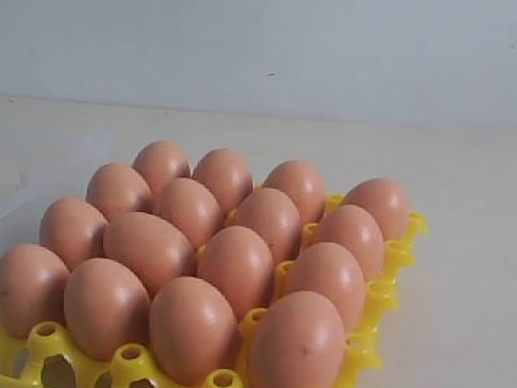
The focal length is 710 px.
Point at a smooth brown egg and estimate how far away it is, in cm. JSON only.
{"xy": [108, 302], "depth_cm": 34.4}
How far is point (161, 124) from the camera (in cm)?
70.0
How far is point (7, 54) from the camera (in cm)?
74.6
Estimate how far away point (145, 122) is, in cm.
70.4
